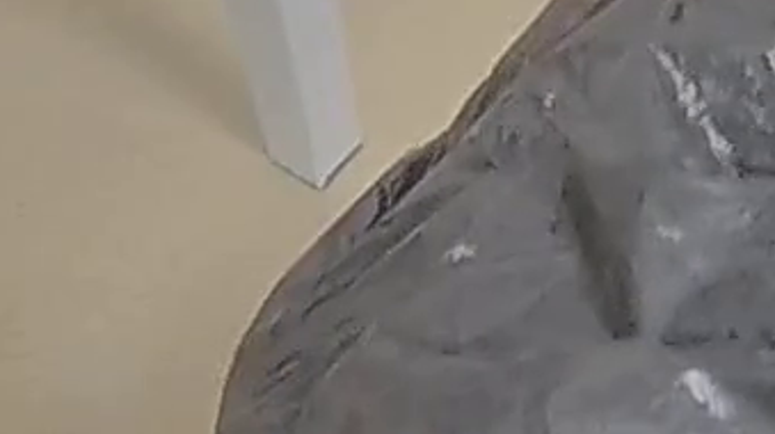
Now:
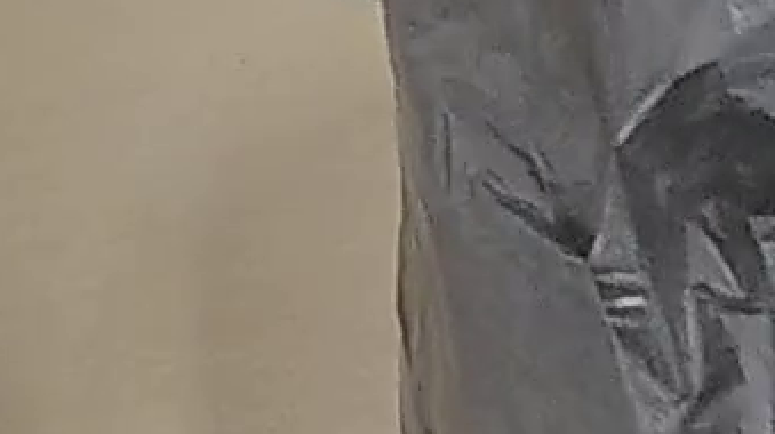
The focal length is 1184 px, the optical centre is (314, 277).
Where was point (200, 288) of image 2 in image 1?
out of view
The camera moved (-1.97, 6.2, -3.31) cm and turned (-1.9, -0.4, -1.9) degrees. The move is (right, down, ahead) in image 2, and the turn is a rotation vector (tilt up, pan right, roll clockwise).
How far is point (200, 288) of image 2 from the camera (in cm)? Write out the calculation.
Match in image 1: out of view, so can't triangulate
Estimated depth ≈ 41.3 cm
